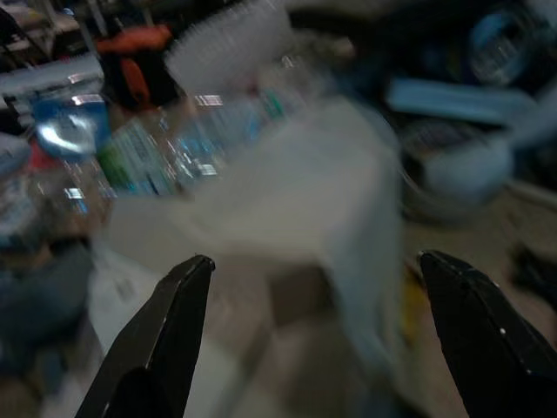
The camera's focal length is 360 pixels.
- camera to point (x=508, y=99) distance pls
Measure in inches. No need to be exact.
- 11 inches.
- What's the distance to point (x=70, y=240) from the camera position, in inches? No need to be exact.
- 10 inches.
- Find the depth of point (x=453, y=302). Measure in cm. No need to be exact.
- 9 centimeters.
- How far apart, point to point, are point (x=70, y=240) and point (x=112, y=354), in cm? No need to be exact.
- 23 centimeters.
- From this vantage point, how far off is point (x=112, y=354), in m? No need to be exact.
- 0.07 meters.
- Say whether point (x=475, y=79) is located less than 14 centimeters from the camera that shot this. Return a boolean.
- False
